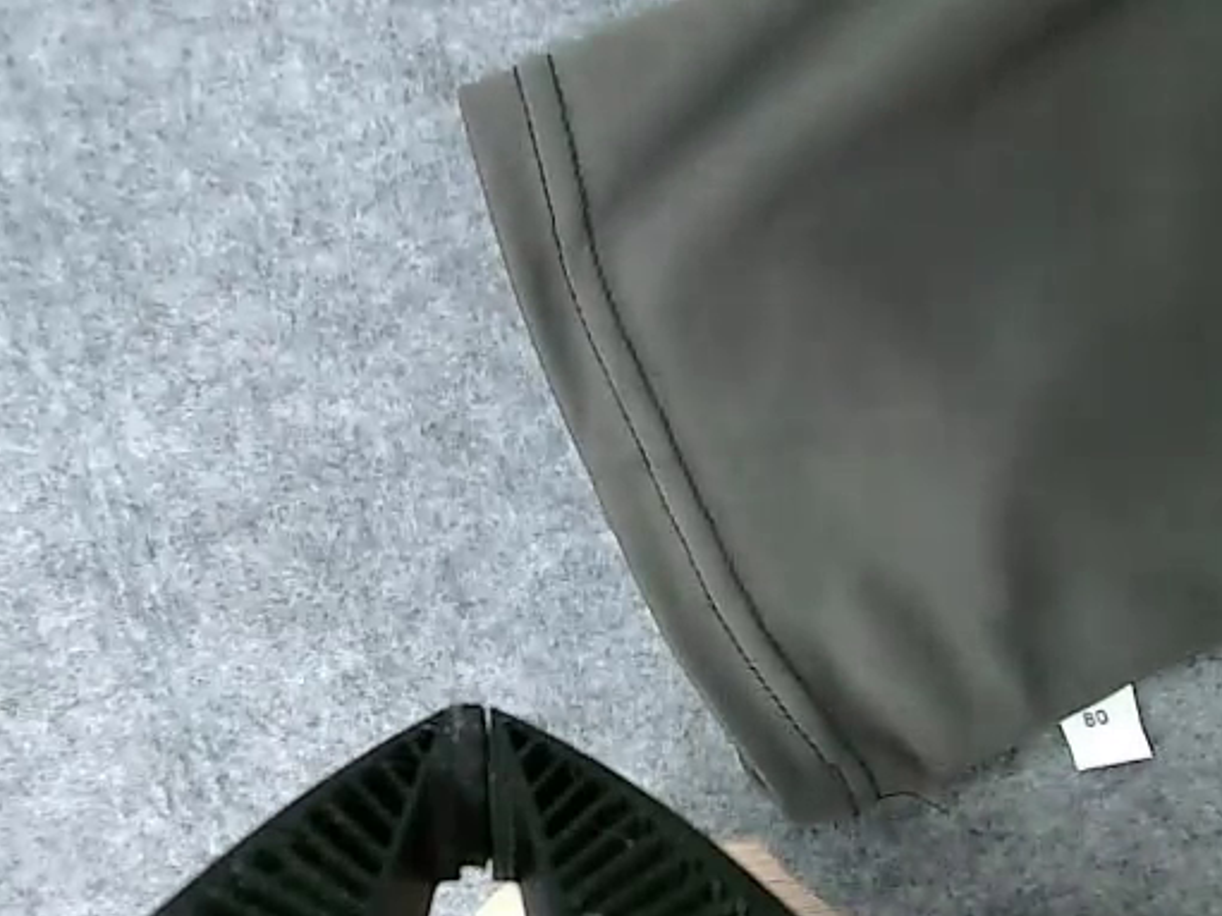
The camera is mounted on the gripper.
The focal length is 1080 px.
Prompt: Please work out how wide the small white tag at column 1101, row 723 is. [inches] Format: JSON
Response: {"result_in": 0.6}

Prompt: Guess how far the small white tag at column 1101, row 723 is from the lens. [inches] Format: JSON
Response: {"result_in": 8.9}

